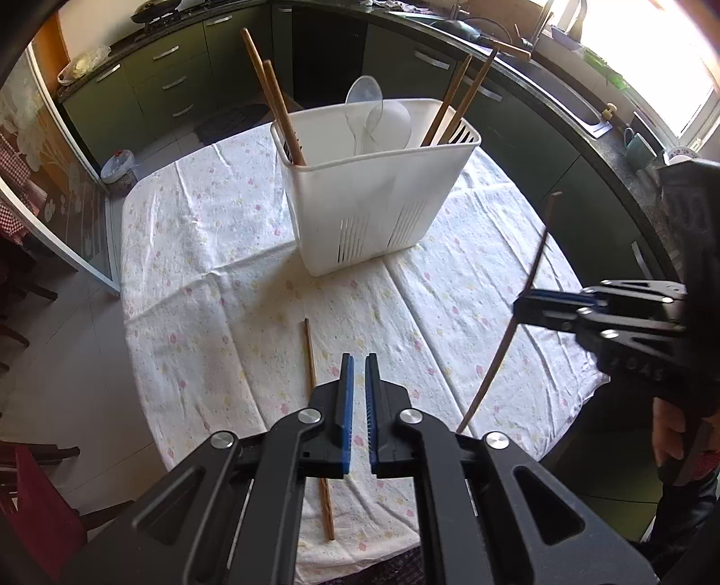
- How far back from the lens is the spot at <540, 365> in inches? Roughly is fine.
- 11 inches
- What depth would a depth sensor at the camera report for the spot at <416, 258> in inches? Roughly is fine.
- 12 inches
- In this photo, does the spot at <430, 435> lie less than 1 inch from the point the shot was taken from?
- nope
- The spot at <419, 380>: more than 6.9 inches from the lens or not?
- yep
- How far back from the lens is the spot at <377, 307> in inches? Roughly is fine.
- 11 inches
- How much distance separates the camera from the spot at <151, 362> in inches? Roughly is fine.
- 9 inches
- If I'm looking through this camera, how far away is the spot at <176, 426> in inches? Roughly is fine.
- 9 inches
